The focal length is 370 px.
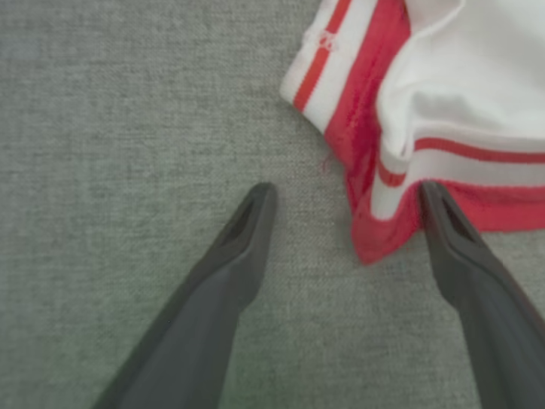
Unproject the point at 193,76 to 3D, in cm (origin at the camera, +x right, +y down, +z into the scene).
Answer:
(-2.1, -3.5, 10.2)

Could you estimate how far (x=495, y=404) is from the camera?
5.9cm

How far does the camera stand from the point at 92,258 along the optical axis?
102mm

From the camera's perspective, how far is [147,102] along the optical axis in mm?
103

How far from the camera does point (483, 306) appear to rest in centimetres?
6.5

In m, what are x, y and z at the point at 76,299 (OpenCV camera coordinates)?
(-0.048, 0.023, 0.102)

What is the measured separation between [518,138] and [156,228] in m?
0.095

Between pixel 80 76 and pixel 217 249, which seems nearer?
pixel 217 249

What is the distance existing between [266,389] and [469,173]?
0.077 m

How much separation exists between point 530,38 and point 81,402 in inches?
5.74

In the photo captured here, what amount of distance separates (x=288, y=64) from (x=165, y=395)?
82 millimetres

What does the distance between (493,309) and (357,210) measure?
0.128ft

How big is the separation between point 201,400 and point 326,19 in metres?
0.095

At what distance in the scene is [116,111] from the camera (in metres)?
0.103

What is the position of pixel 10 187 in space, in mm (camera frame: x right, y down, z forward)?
(-66, -5, 104)

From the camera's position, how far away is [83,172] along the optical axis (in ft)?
0.337

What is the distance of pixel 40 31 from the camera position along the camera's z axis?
0.348 feet

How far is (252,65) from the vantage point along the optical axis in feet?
0.334

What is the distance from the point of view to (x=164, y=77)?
0.103 m
